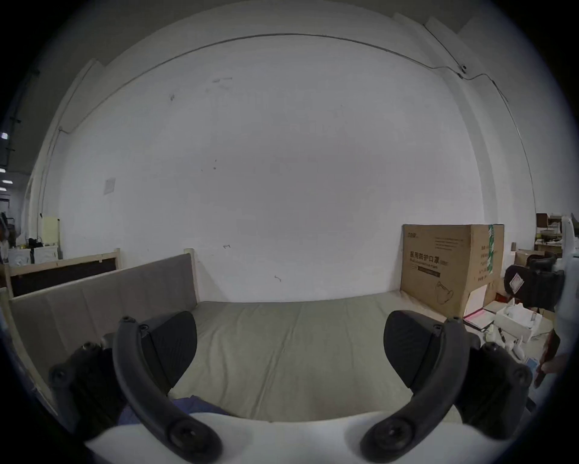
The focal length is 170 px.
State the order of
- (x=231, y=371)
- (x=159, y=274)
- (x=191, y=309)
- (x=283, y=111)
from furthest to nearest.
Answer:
(x=283, y=111)
(x=191, y=309)
(x=159, y=274)
(x=231, y=371)

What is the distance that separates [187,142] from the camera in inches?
41.51

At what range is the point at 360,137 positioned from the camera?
1074 millimetres

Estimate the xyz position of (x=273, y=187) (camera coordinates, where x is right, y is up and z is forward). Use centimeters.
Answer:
(-10.8, 29.4, 107.9)

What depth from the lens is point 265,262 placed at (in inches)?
43.12

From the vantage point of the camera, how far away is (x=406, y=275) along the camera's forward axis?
1050 millimetres

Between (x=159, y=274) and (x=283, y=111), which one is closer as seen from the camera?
(x=159, y=274)

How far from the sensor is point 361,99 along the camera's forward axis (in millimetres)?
1062

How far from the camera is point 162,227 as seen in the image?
1069mm

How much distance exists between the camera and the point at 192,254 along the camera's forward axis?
3.512 feet

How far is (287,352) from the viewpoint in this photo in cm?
57.1

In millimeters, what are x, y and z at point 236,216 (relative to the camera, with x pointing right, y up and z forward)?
(-347, 107, 1083)

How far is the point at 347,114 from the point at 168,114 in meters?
1.536

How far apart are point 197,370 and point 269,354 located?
289mm

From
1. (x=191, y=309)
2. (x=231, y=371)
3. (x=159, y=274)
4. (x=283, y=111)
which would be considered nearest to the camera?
(x=231, y=371)

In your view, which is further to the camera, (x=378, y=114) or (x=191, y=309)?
(x=378, y=114)

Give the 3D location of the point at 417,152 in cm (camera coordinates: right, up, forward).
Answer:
(106.9, 67.4, 107.8)

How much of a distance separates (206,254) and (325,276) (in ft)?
2.706

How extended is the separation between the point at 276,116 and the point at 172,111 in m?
0.967

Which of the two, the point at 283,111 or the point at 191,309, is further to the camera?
the point at 283,111

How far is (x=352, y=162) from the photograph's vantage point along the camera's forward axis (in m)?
1.080

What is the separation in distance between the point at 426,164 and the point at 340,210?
3.079 feet

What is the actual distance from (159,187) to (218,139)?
23.48 inches
